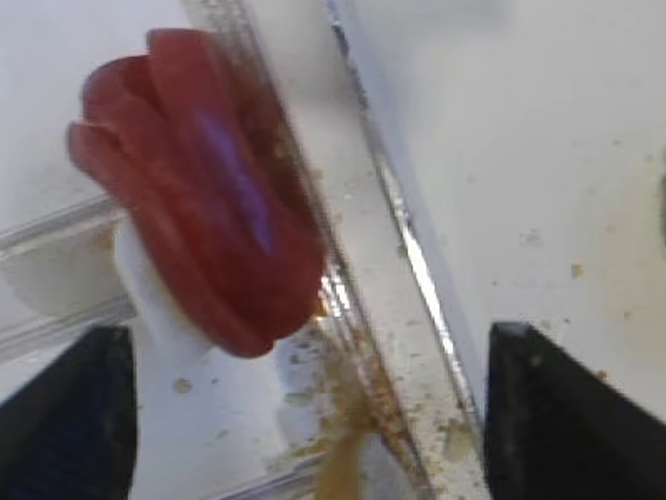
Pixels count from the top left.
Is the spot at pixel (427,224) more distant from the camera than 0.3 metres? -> no
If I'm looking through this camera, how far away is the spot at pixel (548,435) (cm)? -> 9.7 centimetres
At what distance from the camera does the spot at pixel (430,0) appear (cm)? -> 22.7 centimetres
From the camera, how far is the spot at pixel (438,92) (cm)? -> 23.4 centimetres
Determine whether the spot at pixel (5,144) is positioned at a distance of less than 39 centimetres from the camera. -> yes
